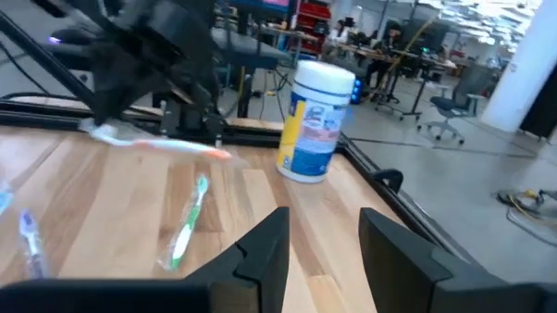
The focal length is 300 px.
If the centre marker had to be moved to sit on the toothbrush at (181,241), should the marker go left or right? left
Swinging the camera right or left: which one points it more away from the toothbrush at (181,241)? right
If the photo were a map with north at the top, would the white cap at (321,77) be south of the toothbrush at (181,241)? no
